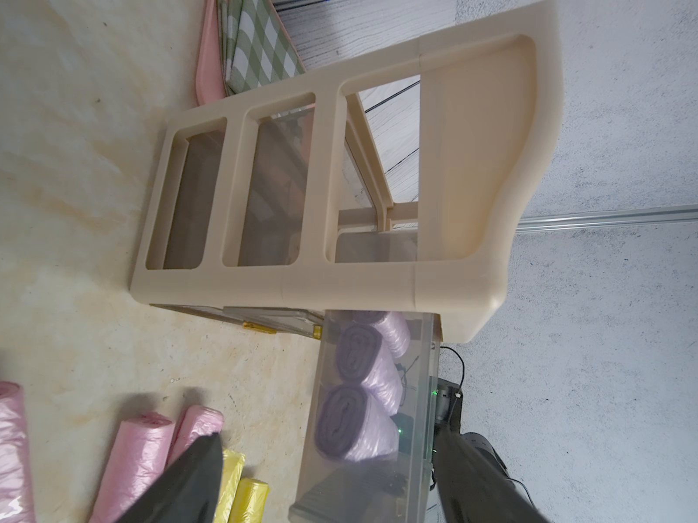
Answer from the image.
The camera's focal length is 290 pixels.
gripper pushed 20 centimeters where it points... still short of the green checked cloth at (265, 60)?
yes
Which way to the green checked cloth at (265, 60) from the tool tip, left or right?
left
